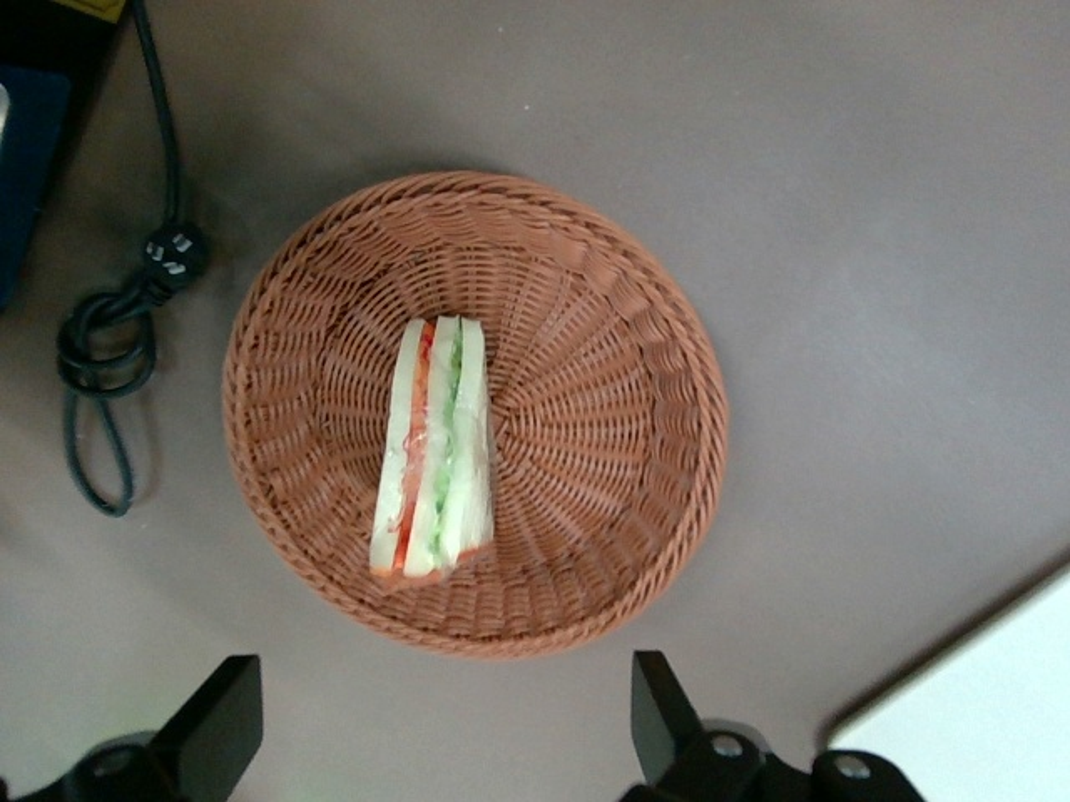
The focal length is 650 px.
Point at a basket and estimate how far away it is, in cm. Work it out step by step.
Pixel: (585, 418)
Opposite edges: (294, 235), (655, 595)
Span in pixels = sqrt((655 - 294)^2 + (595 - 235)^2) = 510 px
Real span: about 29.1 cm
Distance from the camera = focal length * real span / span in pixels = 650 * 29.1 / 510 = 37.1 cm
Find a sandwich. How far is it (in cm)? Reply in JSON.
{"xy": [433, 450], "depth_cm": 33.9}
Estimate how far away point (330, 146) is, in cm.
38.6
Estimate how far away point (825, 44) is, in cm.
34.2
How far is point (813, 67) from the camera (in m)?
0.346
